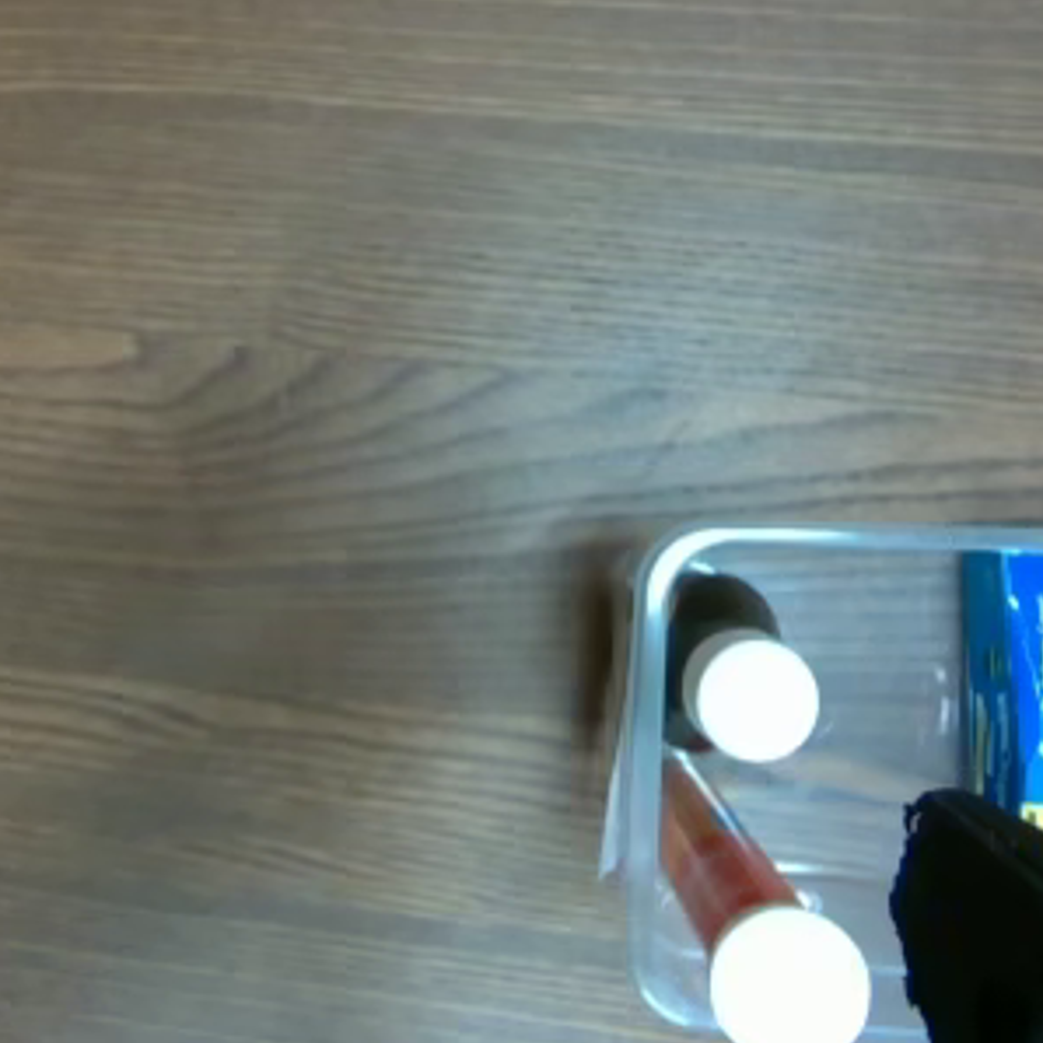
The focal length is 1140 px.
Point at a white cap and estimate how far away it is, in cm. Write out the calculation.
Pixel: (792, 988)
Endpoints: (712, 980), (869, 980)
Size in the image = 869 − 712 = 157 px
Actual size ≈ 3.4 cm
Depth = focal length × actual size / size in the image = 1140 × 3.4 / 157 = 24.7 cm
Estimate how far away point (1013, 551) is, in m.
0.34
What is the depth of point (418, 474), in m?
0.40
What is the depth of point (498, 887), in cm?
39.0
